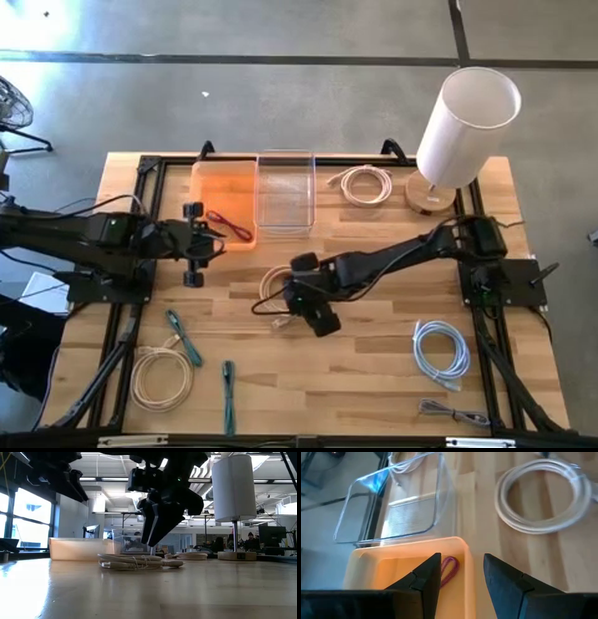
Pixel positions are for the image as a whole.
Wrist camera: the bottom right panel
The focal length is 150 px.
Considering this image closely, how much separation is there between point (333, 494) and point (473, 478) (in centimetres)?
306.0

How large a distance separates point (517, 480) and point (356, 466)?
10.185 feet

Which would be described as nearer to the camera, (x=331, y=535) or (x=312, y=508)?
(x=331, y=535)

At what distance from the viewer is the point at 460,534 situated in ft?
0.982

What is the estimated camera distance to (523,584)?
0.063m

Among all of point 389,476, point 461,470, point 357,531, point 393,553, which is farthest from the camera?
point 389,476

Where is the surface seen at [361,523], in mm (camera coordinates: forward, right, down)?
(404, -241, -36)

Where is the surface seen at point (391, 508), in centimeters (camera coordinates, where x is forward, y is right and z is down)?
(41.3, -16.4, -7.8)

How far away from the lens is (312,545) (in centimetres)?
223.4

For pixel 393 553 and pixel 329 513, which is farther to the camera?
pixel 329 513

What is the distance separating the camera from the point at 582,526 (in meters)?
0.221

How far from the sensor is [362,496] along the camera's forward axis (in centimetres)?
37.6

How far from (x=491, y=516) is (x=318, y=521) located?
10.195 feet

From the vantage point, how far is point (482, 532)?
28.2 cm

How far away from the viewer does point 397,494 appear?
0.425 m

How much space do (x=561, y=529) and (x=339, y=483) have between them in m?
3.328

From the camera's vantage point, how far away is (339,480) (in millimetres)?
2650

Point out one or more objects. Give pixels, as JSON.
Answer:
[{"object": "red cable", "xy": [448, 568]}]
